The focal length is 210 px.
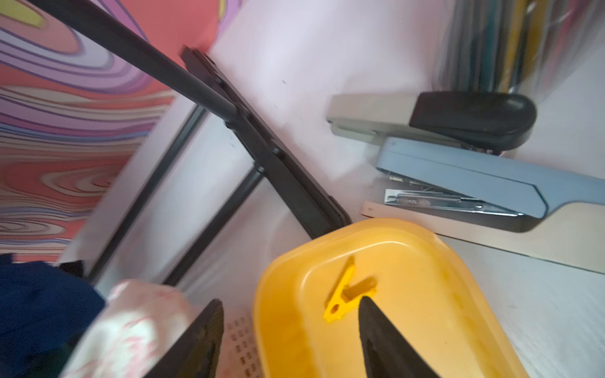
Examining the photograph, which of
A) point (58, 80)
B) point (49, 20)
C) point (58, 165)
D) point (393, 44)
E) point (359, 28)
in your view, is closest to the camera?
point (393, 44)

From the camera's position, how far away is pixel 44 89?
1.152 ft

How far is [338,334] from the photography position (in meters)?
0.211

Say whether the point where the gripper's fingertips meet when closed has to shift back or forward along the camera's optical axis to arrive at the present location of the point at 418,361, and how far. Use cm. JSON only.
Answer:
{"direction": "back", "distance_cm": 3.5}

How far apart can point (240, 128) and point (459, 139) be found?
0.747ft

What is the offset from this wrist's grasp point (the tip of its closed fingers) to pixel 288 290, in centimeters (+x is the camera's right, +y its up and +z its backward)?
(-0.5, -4.8, -12.6)

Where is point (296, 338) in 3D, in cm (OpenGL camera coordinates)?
(0.4, -14.1, -21.4)

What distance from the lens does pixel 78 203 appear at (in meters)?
0.539

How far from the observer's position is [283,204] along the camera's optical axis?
0.270 meters

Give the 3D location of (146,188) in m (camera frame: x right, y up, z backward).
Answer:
(-0.252, 0.000, -0.365)

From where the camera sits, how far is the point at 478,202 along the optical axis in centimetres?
15.2

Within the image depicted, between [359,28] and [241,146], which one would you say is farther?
[241,146]

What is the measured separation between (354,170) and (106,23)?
0.774 ft

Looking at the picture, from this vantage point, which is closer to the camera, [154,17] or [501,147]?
[501,147]

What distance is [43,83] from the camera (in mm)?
345

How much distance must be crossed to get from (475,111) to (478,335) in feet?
0.501

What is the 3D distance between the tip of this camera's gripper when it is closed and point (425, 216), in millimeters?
129

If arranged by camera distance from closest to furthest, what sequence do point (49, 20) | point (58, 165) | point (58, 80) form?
point (49, 20) < point (58, 80) < point (58, 165)

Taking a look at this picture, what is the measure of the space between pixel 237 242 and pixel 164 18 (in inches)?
14.41

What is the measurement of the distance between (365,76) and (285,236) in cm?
19.9

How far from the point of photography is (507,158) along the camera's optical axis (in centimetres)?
15.0

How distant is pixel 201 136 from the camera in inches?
14.57

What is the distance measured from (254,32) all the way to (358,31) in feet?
0.592

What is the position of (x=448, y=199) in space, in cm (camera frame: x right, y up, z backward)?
(11.9, -0.8, -16.1)

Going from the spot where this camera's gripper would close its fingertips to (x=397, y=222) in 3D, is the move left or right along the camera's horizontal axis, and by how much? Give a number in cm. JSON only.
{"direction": "right", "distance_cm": 8.0}

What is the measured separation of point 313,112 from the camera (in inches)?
10.51

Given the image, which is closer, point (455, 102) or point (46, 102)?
point (455, 102)
